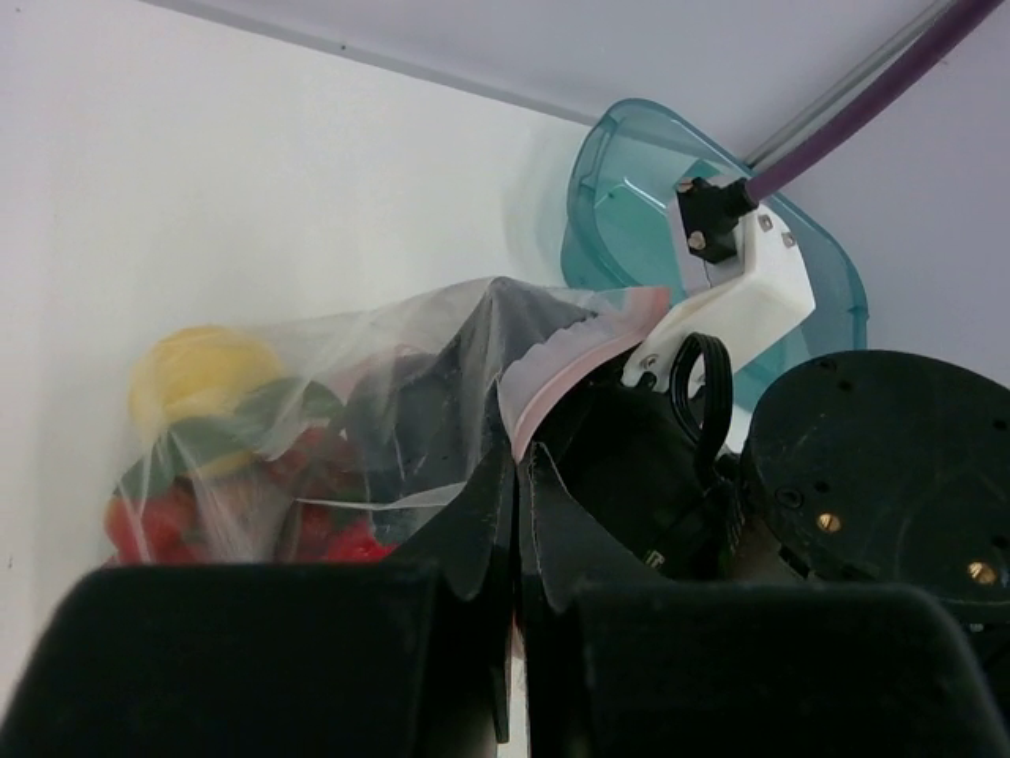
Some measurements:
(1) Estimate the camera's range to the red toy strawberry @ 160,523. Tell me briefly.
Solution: Looks like 32.1 centimeters.
